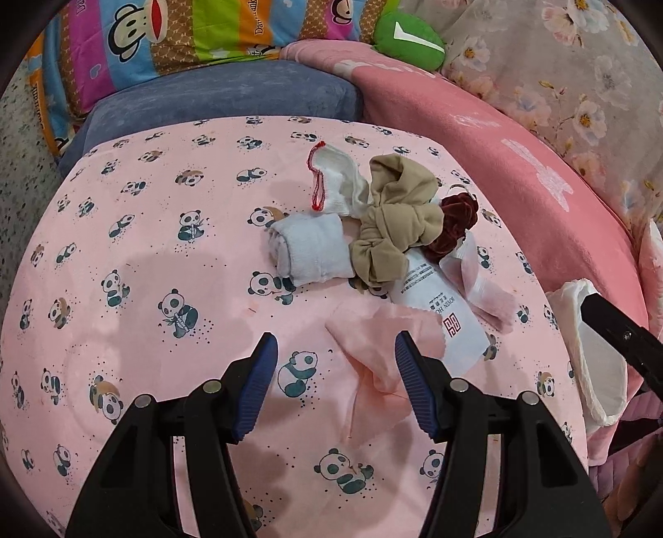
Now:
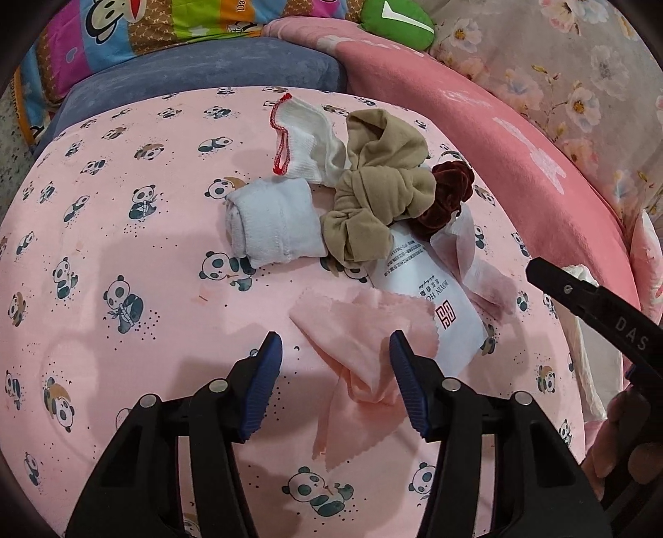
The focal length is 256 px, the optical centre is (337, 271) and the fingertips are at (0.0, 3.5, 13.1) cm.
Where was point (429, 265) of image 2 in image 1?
[439, 283]
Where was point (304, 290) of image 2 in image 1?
[338, 305]
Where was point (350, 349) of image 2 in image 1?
[370, 352]
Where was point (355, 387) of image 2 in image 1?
[375, 384]
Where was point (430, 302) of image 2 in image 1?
[438, 314]
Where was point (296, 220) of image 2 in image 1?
[330, 248]
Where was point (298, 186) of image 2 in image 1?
[332, 220]
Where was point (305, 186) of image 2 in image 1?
[337, 220]
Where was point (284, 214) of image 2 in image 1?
[321, 243]
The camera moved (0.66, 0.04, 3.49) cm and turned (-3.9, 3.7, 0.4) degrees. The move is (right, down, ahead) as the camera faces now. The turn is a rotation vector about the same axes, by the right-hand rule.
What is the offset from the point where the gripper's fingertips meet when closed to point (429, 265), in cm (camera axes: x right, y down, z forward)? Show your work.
Match in image 1: (439, 283)
Lens distortion: too large to triangulate
Depth ≈ 16.3 cm
Right of the camera ≈ 6.2 cm
Down from the camera ≈ -0.4 cm
Offset = (right, down, depth) - fingertips = (6.2, -0.4, 16.3) - (0.0, 3.5, 13.1) = (6.2, -3.9, 3.2) cm
If I closed now, would that point be between the fingertips? no
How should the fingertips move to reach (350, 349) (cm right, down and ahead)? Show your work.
Match in image 1: (370, 352)
Lens distortion: small
Corrected for the turn = (370, 352) rotated by (3.9, -3.7, -0.4) degrees = (353, 333)
Parallax in y = 333 - 349 = -16 px
Pixels from centre = 333 - 271 = 62 px
Depth = (focal length * move down - pixels from centre * move ahead) / parallax = (256 * 0.04 - 62 * 3.49) / (-16) = (10.24 - 216.38) / (-16) = -206.14 / (-16) = 12.9 cm
Right of the camera ≈ 0.7 cm
Down from the camera ≈ 4.1 cm
Offset = (right, down, depth) - fingertips = (0.7, 4.1, 12.9) - (0.0, 3.5, 13.1) = (0.7, 0.6, -0.2) cm
If I closed now, would that point be between the fingertips? yes
